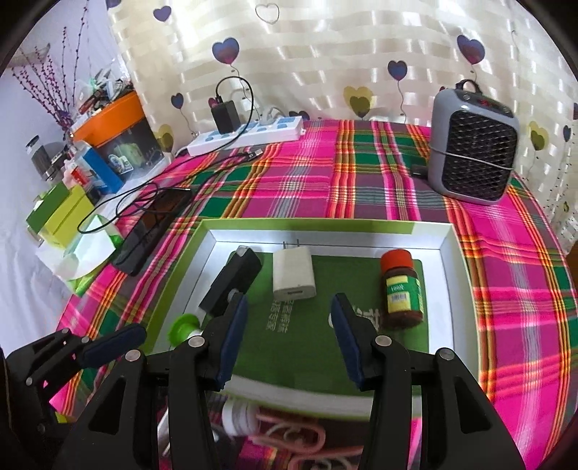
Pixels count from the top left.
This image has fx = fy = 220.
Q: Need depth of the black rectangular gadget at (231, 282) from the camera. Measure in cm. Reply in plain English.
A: Along the camera's viewing axis, the black rectangular gadget at (231, 282) is 17.1 cm out.
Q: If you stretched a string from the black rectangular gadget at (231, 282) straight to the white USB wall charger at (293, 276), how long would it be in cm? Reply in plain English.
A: The Euclidean distance from the black rectangular gadget at (231, 282) to the white USB wall charger at (293, 276) measures 5.0 cm.
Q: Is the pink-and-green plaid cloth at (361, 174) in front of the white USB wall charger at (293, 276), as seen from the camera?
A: nope
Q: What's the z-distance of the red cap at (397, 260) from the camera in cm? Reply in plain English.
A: The photo places the red cap at (397, 260) at a depth of 14.8 cm.
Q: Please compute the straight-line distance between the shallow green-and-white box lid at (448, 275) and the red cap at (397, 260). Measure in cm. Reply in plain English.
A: The distance separating the shallow green-and-white box lid at (448, 275) and the red cap at (397, 260) is roughly 6.0 cm.
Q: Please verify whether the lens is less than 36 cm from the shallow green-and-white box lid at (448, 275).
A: yep
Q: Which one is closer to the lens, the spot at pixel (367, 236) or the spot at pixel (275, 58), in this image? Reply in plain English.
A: Of the spot at pixel (367, 236) and the spot at pixel (275, 58), the lower depth value goes to the spot at pixel (367, 236).
